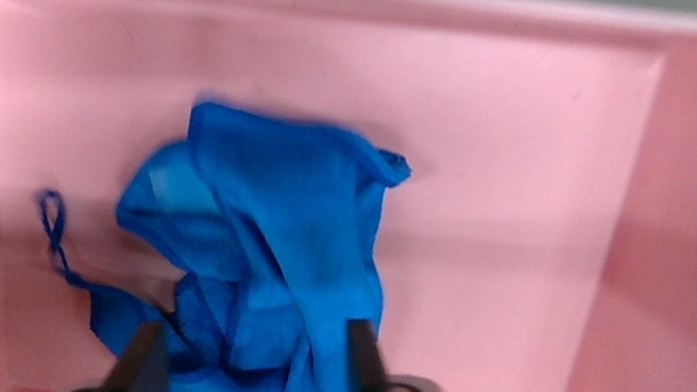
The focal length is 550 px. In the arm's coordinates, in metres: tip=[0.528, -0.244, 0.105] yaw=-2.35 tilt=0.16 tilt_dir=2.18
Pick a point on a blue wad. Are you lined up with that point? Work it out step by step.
Blue wad: at (260, 272)
Going straight down, the gripper lands at: (268, 246)
Offset right in the image ~ -0.004 m
Offset up in the image ~ -0.017 m
Image right, in the arm's axes = (cos(yaw), sin(yaw)) = (cos(-2.35), sin(-2.35)) = (-0.703, -0.711)
Image up, in the arm's axes = (-sin(yaw), cos(yaw)) = (0.711, -0.703)
Move = offset right * image right + offset up * image up = -0.004 * (-0.703, -0.711) + (-0.017) * (0.711, -0.703) = (-0.009, 0.015) m
Target = tip + move = (0.528, -0.244) + (-0.009, 0.015) = (0.519, -0.229) m
Distance to move = sqrt((-0.009)**2 + 0.015**2) = 0.017 m
Lined up (within 0.02 m)? 0.017 < 0.02, so yes
